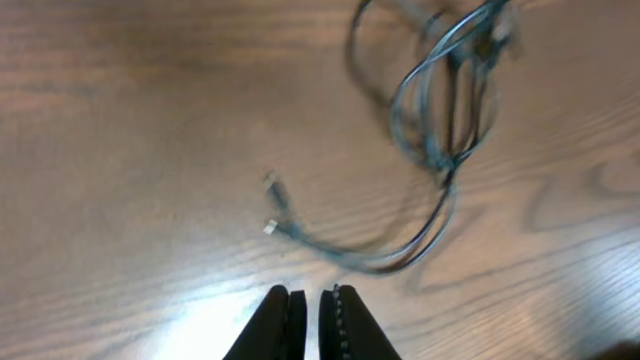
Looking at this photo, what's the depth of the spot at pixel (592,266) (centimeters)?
41.0 cm

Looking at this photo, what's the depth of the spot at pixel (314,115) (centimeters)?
33.3 cm

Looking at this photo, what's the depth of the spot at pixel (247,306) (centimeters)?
31.0 cm

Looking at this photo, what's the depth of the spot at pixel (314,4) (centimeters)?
33.8 cm

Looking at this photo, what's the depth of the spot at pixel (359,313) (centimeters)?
7.7 cm

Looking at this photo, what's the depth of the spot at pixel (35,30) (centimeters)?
27.7 cm

